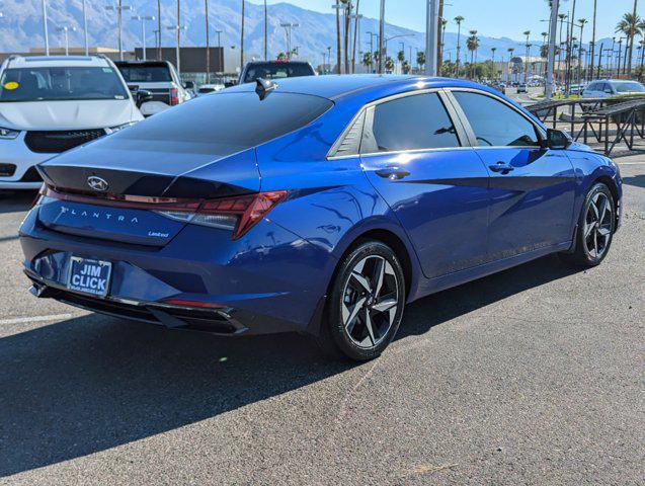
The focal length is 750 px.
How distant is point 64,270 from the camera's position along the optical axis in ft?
12.6

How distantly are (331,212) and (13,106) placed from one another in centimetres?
746

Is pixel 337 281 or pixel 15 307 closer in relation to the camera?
pixel 337 281

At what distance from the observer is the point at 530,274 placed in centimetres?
625

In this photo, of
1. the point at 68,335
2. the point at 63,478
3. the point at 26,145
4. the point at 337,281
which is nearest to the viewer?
the point at 63,478

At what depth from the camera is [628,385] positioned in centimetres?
396

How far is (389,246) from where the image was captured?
14.2 feet

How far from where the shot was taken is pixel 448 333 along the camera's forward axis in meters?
4.75

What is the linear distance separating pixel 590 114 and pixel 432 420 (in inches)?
539

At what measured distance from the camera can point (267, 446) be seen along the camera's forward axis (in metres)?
3.27

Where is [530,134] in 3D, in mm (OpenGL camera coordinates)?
(1570, 823, -5641)

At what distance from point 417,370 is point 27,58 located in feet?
31.6

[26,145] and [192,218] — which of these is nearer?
[192,218]

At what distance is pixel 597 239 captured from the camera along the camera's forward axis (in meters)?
6.43

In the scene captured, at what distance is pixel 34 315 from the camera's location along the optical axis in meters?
5.02

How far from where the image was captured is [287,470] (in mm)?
3062

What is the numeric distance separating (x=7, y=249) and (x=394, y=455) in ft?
16.7

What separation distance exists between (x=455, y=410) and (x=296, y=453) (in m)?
0.87

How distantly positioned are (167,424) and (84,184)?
1.29 m

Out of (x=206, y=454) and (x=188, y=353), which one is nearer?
(x=206, y=454)

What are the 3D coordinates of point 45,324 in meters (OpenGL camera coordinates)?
(-1.80, -0.53, -4.84)

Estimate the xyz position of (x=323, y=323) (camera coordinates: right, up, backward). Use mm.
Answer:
(5, -431, -3998)

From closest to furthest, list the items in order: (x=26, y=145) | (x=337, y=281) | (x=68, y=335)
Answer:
1. (x=337, y=281)
2. (x=68, y=335)
3. (x=26, y=145)
